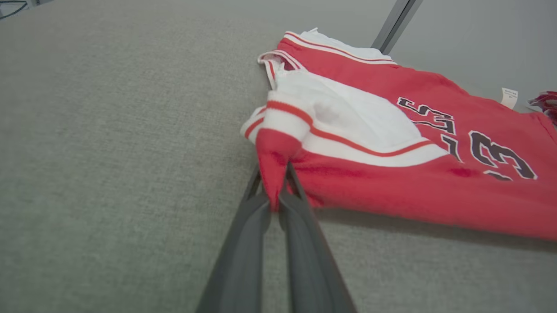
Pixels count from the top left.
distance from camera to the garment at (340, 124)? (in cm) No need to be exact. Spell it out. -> sixteen centimetres
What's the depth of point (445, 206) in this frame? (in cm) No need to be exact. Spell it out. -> fourteen centimetres
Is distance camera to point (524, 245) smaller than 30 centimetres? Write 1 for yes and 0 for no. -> 1
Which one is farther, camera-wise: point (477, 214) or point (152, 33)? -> point (152, 33)
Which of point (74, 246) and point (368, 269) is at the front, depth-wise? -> point (74, 246)
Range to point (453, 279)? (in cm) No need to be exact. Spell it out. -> fourteen centimetres
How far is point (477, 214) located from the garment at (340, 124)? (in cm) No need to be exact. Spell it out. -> eleven centimetres
